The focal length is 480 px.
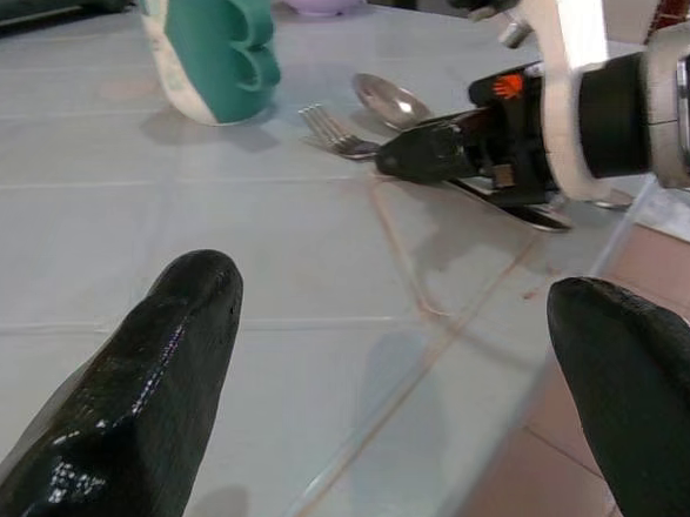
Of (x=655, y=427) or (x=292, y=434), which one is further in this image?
(x=292, y=434)

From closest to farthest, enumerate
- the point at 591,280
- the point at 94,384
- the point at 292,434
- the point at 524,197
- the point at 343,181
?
the point at 94,384, the point at 591,280, the point at 292,434, the point at 524,197, the point at 343,181

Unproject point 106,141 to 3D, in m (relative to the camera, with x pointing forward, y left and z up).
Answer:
(0.313, 0.155, 0.076)

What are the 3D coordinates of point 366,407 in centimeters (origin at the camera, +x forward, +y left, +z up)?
(15.3, -0.7, -4.8)

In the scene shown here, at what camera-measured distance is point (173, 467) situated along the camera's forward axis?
0.225 ft

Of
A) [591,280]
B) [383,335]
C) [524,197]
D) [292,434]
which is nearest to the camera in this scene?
[591,280]

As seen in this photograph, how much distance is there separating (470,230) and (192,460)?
0.173 m

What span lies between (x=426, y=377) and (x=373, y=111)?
201 mm

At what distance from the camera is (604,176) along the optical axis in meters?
0.181

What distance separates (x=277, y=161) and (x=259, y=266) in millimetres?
93

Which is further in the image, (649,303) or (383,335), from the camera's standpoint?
(383,335)

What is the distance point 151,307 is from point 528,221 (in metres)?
0.192

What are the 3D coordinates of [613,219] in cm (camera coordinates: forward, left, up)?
(22.3, -12.9, 1.9)

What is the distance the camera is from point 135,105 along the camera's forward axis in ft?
1.178

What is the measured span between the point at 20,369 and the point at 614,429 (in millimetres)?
183

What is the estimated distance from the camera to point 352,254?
8.35 inches

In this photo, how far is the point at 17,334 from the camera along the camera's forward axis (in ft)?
0.598

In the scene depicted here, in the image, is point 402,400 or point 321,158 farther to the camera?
point 321,158

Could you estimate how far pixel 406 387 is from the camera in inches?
6.23

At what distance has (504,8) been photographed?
17.0cm

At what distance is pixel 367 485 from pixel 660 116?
0.491 feet

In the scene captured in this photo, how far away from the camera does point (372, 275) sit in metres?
0.202

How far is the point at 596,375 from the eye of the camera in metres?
0.081
